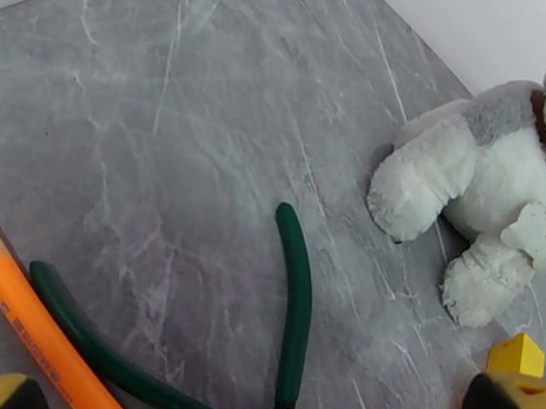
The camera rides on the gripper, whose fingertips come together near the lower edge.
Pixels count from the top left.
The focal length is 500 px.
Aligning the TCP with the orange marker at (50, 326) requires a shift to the left.
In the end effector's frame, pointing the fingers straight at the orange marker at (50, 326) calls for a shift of 76 mm left and 39 mm down.
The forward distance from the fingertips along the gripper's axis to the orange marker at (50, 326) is 56 mm.
